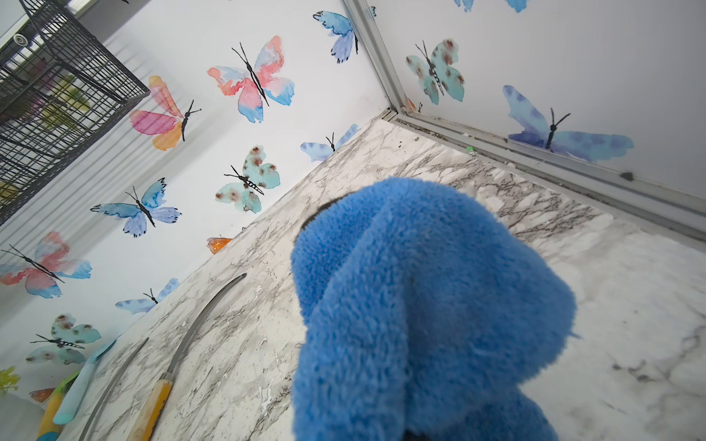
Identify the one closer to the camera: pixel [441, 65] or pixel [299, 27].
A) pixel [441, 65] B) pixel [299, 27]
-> A
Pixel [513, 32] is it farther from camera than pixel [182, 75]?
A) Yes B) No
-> B
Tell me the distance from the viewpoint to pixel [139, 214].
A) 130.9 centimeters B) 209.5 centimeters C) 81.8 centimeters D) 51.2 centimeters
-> D
